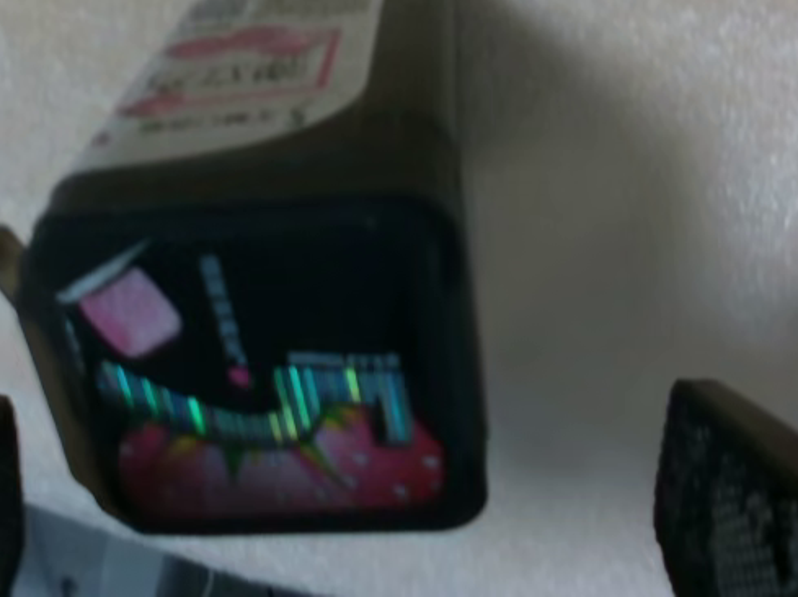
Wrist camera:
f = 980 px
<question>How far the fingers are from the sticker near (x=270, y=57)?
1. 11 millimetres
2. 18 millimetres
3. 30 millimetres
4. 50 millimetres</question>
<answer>4. 50 millimetres</answer>
